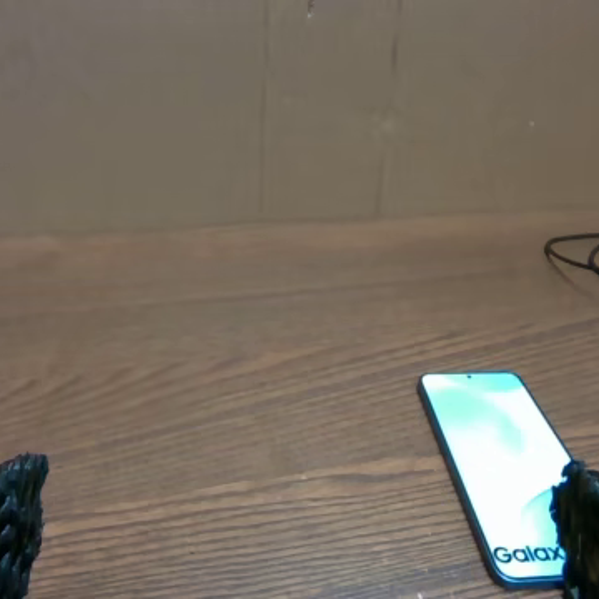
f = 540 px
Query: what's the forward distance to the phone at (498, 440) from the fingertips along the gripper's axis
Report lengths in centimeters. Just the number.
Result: 19.1
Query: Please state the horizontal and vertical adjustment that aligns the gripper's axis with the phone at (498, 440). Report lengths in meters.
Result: 0.117 to the right / 0.152 down
